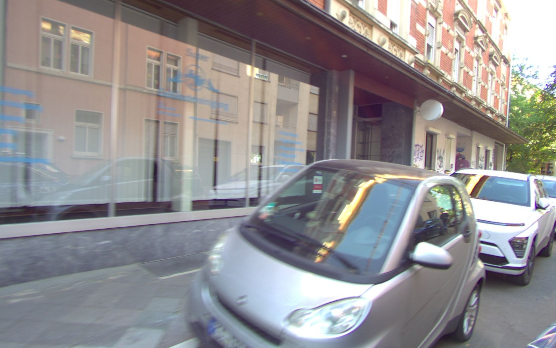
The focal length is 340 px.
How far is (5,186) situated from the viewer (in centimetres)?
369

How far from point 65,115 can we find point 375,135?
33.7 ft

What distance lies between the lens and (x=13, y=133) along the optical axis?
3.71 m

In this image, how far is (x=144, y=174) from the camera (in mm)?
4861

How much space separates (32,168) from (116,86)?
1454mm

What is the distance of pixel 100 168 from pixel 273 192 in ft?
9.01

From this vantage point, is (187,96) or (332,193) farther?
(187,96)

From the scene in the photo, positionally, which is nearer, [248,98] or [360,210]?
[360,210]

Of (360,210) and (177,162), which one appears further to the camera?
(177,162)

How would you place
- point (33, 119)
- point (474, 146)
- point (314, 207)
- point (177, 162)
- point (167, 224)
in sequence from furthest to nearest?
point (474, 146), point (177, 162), point (167, 224), point (33, 119), point (314, 207)

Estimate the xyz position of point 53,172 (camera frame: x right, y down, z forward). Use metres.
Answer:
(-2.70, -0.01, 3.98)

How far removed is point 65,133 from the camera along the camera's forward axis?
13.4 feet

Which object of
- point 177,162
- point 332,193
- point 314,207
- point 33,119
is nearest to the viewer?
point 332,193

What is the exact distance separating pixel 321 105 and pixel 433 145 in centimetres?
682

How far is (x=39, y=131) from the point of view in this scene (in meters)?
3.53

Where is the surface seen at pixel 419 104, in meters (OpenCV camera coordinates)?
(4.52, -2.15, 10.93)

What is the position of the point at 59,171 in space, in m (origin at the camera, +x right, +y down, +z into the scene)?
(-2.66, -0.03, 4.03)

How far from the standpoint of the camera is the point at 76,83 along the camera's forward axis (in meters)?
4.17

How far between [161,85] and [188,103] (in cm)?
55

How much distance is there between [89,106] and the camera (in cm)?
430

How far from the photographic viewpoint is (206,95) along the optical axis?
16.5ft

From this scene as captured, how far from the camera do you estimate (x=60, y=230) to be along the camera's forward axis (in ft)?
11.9

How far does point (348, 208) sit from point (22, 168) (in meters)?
3.71
